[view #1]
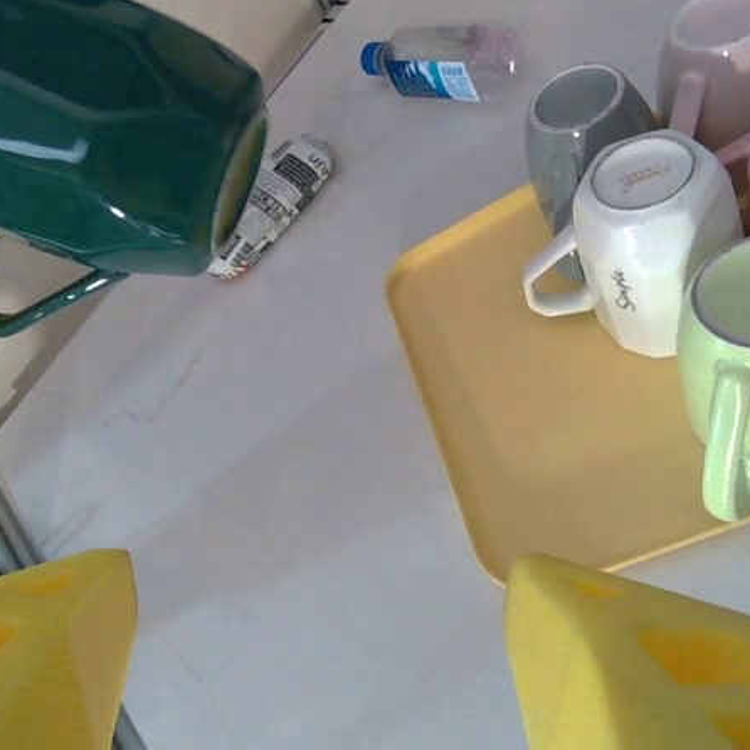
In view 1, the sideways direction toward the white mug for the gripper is right.
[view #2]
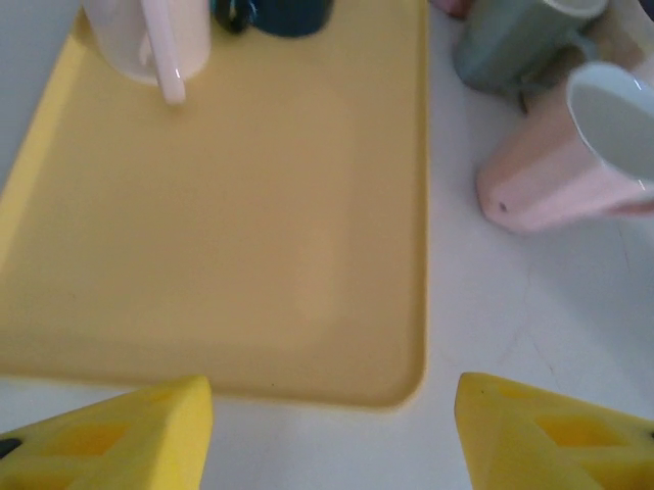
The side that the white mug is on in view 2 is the left.
